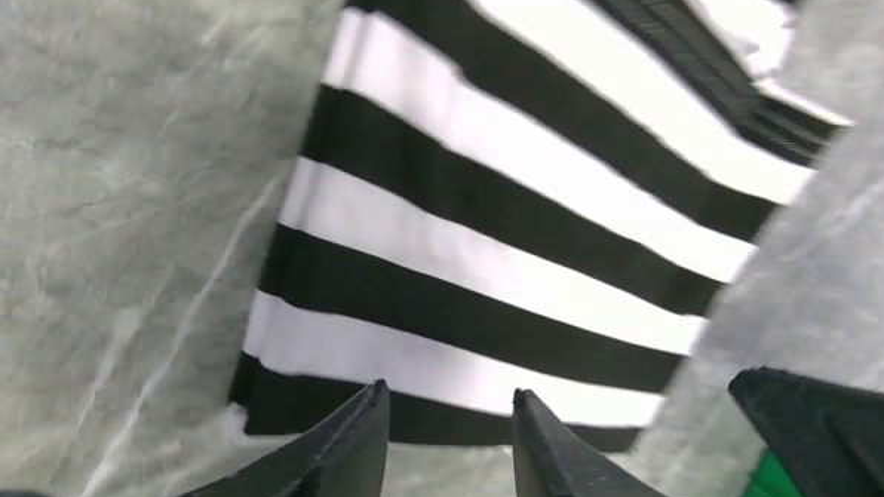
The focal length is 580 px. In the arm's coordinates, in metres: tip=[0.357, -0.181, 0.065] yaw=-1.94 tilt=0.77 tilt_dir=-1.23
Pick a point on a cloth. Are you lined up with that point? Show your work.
Cloth: pixel (549, 159)
Going straight down, the gripper lands at: (380, 347)
Gap right in the picture: about 0.063 m
Gap up in the picture: about 0.052 m
Picture right, in the arm's axes = (cos(yaw), sin(yaw)) = (cos(-1.94), sin(-1.94)) = (-0.361, -0.933)
Picture up, in the arm's axes = (-sin(yaw), cos(yaw)) = (0.933, -0.361)
Move = gap right * picture right + gap up * picture up = 0.063 * (-0.361, -0.933) + 0.052 * (0.933, -0.361) = (0.026, -0.078) m
New position = tip + move = (0.357, -0.181) + (0.026, -0.078) = (0.383, -0.259) m
Length of the move = sqrt(0.026^2 + (-0.078)^2) = 0.082 m
Lined up (within 0.02 m)? 0.082 >= 0.02, so no
